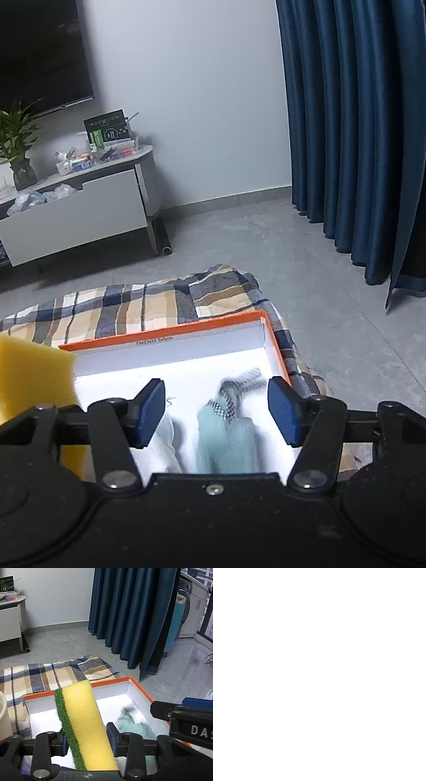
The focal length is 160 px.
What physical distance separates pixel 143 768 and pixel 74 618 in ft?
5.803

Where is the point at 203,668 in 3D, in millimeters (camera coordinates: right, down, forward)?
(1045, -89, 1506)

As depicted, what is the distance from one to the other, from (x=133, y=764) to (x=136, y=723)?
0.819ft

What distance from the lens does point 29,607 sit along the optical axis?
1326 millimetres

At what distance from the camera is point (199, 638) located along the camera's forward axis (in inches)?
87.21

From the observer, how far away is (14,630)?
0.956 meters

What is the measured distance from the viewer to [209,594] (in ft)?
6.232

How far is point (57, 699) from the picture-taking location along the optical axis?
0.106 meters

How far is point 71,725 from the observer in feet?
0.335

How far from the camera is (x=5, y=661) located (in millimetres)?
1060

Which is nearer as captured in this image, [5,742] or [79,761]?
[5,742]

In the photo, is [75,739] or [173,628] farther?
[173,628]

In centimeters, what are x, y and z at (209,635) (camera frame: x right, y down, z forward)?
(169.4, -66.4, 219.3)

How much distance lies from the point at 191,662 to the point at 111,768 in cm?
173.4

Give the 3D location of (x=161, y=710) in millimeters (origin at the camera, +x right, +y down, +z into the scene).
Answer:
(56, 35, 155)

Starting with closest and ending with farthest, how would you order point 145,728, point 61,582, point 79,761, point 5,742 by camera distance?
point 5,742 < point 79,761 < point 145,728 < point 61,582

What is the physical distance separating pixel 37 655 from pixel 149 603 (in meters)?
0.912

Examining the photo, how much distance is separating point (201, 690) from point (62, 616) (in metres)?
1.498

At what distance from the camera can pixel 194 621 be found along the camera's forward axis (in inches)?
79.10

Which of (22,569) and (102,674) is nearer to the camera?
(102,674)

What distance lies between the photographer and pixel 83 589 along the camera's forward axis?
1492mm

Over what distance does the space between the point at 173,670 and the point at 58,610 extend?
4.096 feet

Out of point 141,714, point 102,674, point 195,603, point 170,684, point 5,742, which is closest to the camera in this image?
point 5,742
